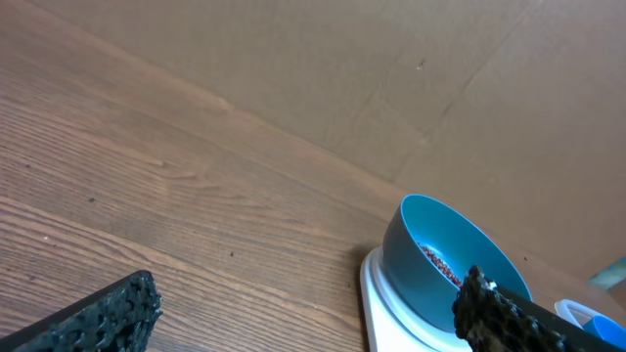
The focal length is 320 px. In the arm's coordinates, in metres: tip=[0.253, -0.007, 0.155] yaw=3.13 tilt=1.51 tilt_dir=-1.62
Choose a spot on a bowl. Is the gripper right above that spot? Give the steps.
Bowl: pixel (426, 224)
Spot straight below the gripper: below the image
Gap right in the image ~ 0.226 m
Gap up in the image ~ 0.267 m
Image right, in the arm's axes = (cos(yaw), sin(yaw)) = (cos(3.13), sin(3.13)) = (-1.000, 0.012)
Image up, in the arm's axes = (-sin(yaw), cos(yaw)) = (-0.012, -1.000)
Move = gap right * image right + gap up * image up = 0.226 * (-1.000, 0.012) + 0.267 * (-0.012, -1.000) = (-0.229, -0.264) m
Goal = tip + move = (0.253, -0.007) + (-0.229, -0.264) = (0.024, -0.271) m
Length of the move = sqrt((-0.229)**2 + (-0.264)**2) = 0.349 m
Lined up (within 0.02 m)? 0.349 >= 0.02, so no
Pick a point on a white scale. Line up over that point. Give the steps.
White scale: pixel (401, 332)
Spot straight below the gripper: below the image
Gap right in the image ~ 0.183 m
Gap up in the image ~ 0.125 m
Image right, in the arm's axes = (cos(yaw), sin(yaw)) = (cos(3.13), sin(3.13)) = (-1.000, 0.012)
Image up, in the arm's axes = (-sin(yaw), cos(yaw)) = (-0.012, -1.000)
Move = gap right * image right + gap up * image up = 0.183 * (-1.000, 0.012) + 0.125 * (-0.012, -1.000) = (-0.184, -0.123) m
Goal = tip + move = (0.253, -0.007) + (-0.184, -0.123) = (0.069, -0.130) m
Length of the move = sqrt((-0.184)**2 + (-0.123)**2) = 0.221 m
Lined up before moving (within 0.02 m)? 0.221 >= 0.02, so no
